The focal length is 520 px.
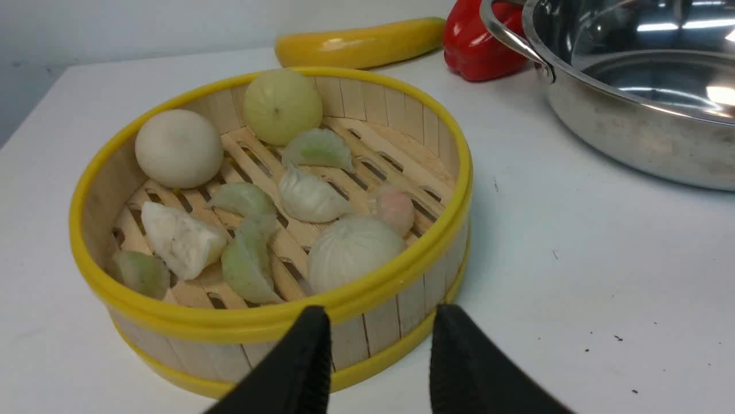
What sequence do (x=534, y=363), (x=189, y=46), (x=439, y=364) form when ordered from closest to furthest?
(x=439, y=364) < (x=534, y=363) < (x=189, y=46)

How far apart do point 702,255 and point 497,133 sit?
16.6 cm

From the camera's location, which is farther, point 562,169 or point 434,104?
point 562,169

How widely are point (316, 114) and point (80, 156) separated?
20.9cm

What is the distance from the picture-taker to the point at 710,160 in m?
0.313

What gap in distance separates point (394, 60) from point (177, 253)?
12.13 inches

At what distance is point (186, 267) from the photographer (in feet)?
0.867

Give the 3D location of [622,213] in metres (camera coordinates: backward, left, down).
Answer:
(-0.341, -0.165, 0.000)

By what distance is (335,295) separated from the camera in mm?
215

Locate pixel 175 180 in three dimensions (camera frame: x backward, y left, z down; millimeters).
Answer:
(-325, 121, -20)

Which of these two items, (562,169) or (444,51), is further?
(444,51)

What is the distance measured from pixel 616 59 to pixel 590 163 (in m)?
0.132

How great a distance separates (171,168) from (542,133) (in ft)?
0.905

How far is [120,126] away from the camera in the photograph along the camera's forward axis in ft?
1.481

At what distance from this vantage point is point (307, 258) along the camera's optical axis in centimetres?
28.1

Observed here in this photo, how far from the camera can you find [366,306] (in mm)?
221

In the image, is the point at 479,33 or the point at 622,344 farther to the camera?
the point at 479,33

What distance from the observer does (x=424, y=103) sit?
1.087 ft

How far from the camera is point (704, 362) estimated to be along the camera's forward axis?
260 millimetres

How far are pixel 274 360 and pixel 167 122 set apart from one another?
0.902 feet

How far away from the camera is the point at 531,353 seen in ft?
0.878

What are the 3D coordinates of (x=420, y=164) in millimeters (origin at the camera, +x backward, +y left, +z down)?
(-341, -34, -32)

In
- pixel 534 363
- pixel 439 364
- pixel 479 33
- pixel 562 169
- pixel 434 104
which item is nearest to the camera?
pixel 439 364
